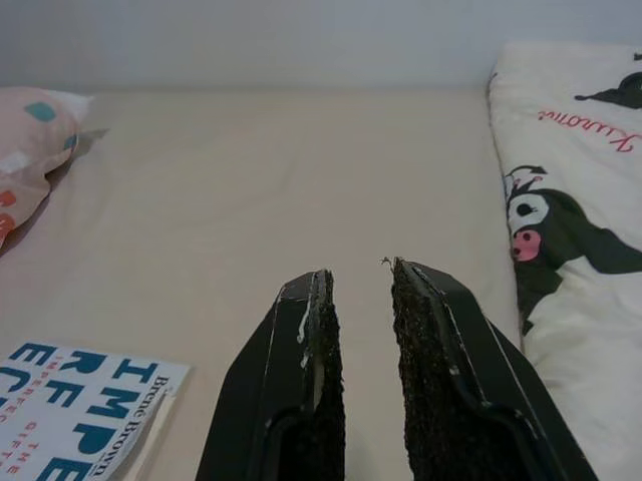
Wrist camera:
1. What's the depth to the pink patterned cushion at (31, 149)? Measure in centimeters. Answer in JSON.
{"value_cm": 63.1}
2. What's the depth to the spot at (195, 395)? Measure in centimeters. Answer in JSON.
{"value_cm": 40.5}
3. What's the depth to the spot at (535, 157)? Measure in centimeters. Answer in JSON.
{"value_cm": 56.8}
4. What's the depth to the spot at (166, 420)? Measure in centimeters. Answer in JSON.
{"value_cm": 38.7}
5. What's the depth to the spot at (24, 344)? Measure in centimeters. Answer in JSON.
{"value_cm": 46.3}
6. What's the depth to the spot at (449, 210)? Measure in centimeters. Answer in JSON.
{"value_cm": 57.2}
